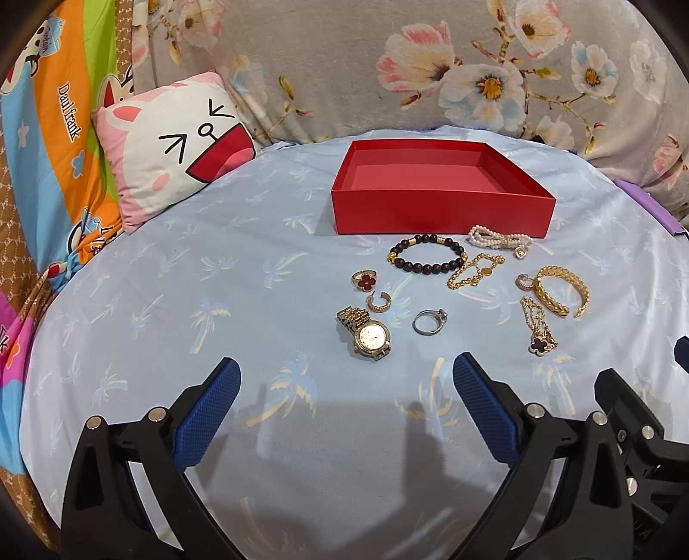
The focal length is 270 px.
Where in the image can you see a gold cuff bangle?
[560,290]

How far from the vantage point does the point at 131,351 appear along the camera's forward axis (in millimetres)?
175

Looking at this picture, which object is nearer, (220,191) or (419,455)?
(419,455)

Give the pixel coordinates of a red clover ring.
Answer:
(364, 281)

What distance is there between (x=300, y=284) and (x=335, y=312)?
45 millimetres

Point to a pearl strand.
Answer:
[499, 239]

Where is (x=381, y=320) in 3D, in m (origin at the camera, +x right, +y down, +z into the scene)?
(0.026, 0.028, 0.183)

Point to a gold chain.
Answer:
(474,271)

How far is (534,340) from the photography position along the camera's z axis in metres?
0.146

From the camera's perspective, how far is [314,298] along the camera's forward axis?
20.6 centimetres

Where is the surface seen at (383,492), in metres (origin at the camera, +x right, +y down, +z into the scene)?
(0.019, 0.104, 0.099)

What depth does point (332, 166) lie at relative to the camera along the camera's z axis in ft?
1.471

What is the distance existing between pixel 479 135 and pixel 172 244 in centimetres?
59.8

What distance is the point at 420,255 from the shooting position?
0.768 ft

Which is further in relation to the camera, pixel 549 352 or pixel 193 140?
pixel 193 140

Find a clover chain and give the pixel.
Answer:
[538,331]

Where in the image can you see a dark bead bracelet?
(426, 261)

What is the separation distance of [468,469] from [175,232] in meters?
0.442

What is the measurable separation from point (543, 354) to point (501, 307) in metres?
0.050

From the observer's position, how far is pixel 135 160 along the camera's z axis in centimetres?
35.8

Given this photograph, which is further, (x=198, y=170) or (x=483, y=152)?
(x=198, y=170)

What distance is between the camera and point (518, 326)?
16.0cm

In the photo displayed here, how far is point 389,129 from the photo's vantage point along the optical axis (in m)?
0.567
